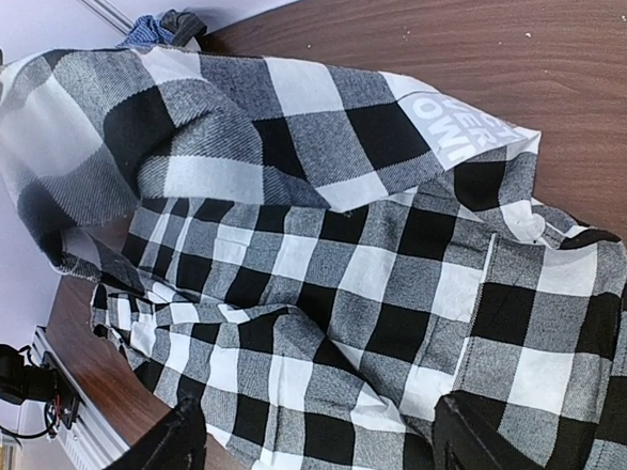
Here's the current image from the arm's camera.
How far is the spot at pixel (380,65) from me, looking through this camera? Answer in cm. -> 36.1 cm
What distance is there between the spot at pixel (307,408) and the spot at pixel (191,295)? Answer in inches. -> 7.5 in
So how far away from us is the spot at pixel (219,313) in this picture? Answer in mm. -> 324 mm
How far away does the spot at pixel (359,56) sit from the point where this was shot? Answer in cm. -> 38.4 cm
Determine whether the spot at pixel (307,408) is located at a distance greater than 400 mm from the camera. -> No
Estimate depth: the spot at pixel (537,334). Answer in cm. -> 19.8 cm
